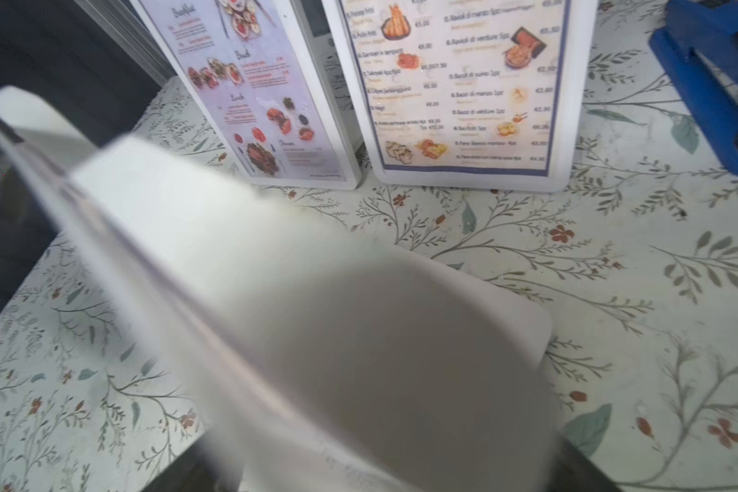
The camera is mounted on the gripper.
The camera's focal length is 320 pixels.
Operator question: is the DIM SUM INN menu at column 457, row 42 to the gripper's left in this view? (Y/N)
N
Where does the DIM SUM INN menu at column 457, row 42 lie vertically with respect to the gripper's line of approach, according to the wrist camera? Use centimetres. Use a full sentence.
For the arm to point straight at the DIM SUM INN menu at column 457, row 42, its up/down shift in the gripper's own frame is 11.0 cm up.
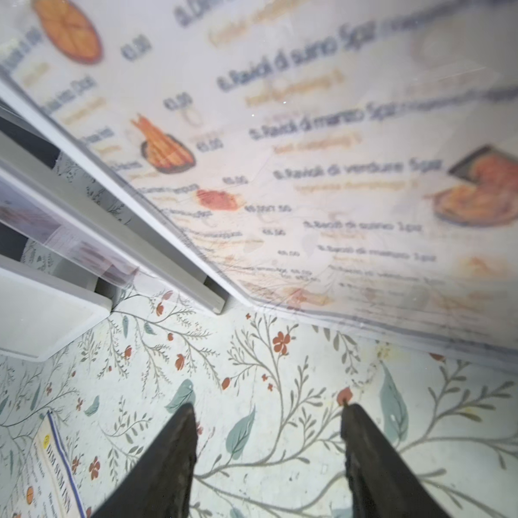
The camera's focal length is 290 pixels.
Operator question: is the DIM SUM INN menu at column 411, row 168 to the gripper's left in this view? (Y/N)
N
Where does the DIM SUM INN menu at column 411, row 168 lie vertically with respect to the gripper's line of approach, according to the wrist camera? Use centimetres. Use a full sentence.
For the arm to point straight at the DIM SUM INN menu at column 411, row 168, its up/down shift in the gripper's own frame is 7.5 cm up.
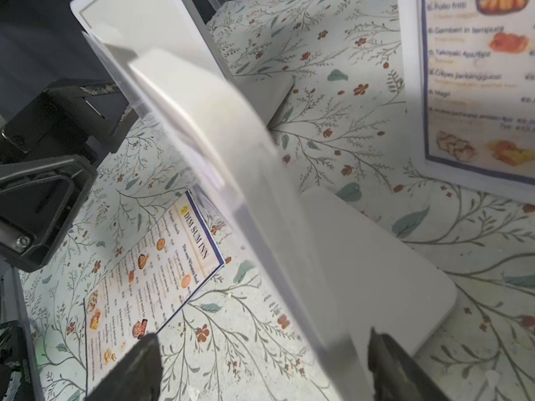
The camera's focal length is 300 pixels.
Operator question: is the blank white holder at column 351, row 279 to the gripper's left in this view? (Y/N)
N
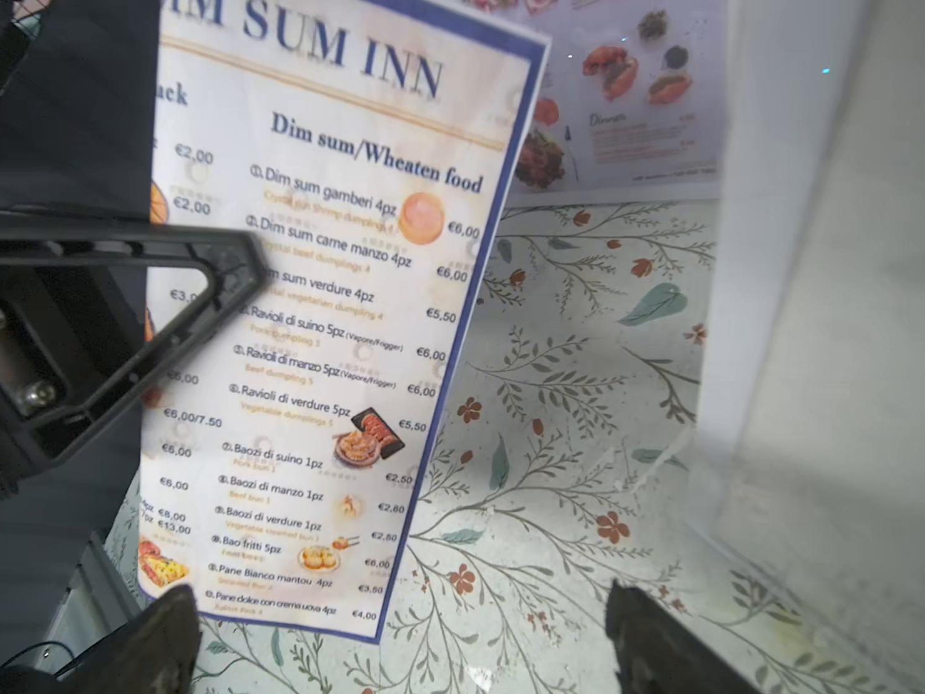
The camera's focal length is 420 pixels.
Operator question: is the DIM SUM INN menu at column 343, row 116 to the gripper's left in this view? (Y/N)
Y
